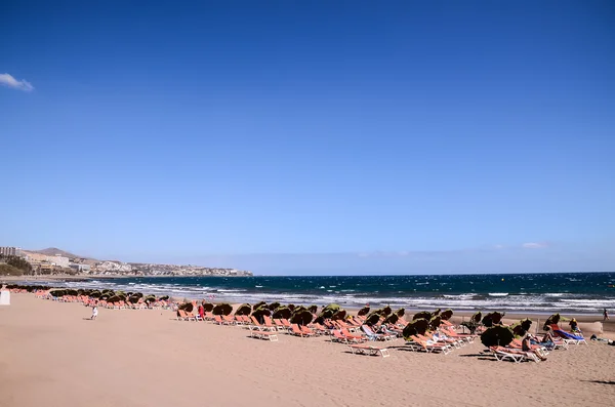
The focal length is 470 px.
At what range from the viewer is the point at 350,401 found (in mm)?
8266

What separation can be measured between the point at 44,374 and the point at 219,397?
4014 millimetres

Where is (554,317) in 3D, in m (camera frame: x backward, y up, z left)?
(-17.84, -4.32, -9.35)

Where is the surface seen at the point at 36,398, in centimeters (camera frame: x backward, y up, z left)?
(-788, -326, 454)

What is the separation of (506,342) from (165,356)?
959 centimetres

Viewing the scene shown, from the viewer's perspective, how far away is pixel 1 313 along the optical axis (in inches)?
938

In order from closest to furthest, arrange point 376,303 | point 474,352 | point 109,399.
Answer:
point 109,399 → point 474,352 → point 376,303

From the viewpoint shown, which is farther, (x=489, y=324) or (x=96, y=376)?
(x=489, y=324)

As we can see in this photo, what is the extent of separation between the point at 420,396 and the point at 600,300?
146 feet

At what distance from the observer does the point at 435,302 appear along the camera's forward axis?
44.5m

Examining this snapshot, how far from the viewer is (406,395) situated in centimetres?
888

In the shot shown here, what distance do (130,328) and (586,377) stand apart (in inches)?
635

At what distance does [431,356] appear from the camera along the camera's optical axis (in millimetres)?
13984

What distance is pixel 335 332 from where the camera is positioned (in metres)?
16.5

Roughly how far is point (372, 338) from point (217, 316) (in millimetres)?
8258

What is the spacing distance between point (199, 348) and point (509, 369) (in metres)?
8.77

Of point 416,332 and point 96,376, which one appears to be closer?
point 96,376

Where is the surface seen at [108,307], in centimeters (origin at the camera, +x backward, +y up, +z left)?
(-3106, -684, 1316)

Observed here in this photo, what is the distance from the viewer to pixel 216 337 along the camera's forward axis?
17000 mm

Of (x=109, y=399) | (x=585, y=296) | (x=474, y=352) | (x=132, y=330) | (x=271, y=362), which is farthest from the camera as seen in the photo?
(x=585, y=296)

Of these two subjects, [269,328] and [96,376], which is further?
[269,328]

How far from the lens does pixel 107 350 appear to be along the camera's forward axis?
12992mm

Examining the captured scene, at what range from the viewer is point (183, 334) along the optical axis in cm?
1775
